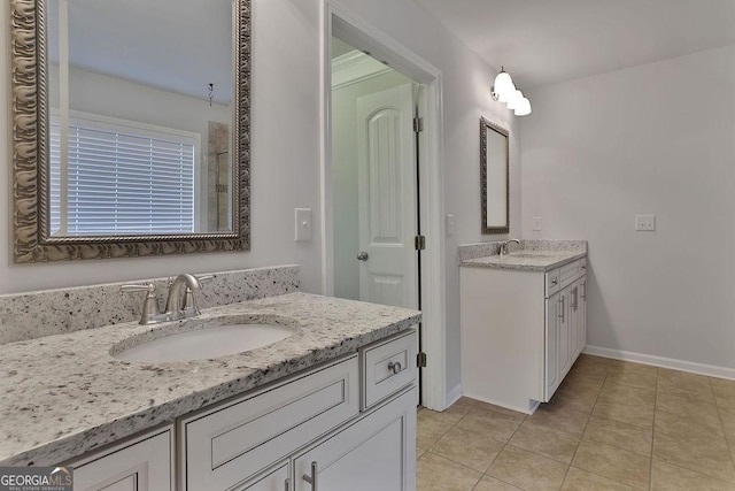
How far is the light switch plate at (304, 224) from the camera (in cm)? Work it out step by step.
Opposite edges: (303, 208), (303, 241)
Actual size: about 12.5 cm
Size in the image = 241 - 208 = 33 px
Focal length: about 390 px
Distance from the camera = focal length * actual size / size in the image = 390 * 12.5 / 33 = 147.7 cm
